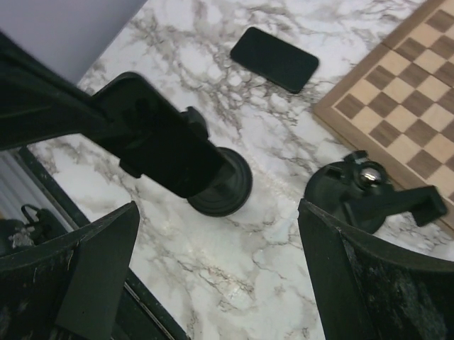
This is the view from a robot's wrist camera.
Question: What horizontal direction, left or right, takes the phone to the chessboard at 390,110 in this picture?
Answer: right

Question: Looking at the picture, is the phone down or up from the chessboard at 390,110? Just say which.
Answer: up

